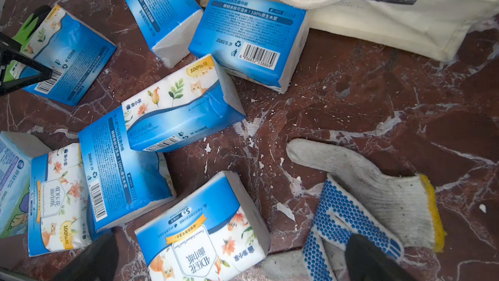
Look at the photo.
**Question:** To centre the floral pack at (60, 224) by extending the frame, which side should I extend, right or left?
**Answer:** Left

**Question:** Suppose the tissue pack at (208, 238) was accidentally set down in the floral pack at (60, 224)'s spot. To return it, should it go right or left in this view?
**Answer:** Right

